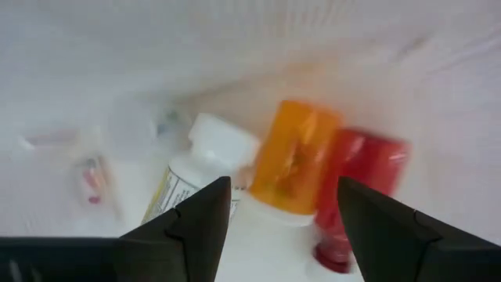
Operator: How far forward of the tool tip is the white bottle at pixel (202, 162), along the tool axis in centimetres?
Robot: 4.3 centimetres
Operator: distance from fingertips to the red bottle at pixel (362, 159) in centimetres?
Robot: 7.2 centimetres
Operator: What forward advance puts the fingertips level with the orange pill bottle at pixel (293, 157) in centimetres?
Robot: 4.8 centimetres
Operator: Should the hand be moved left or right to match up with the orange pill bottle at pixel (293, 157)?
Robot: Right
